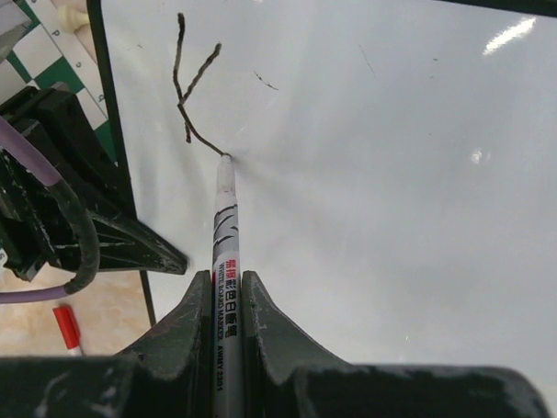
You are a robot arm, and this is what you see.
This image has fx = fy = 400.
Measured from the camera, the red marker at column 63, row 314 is 37.4 centimetres away.
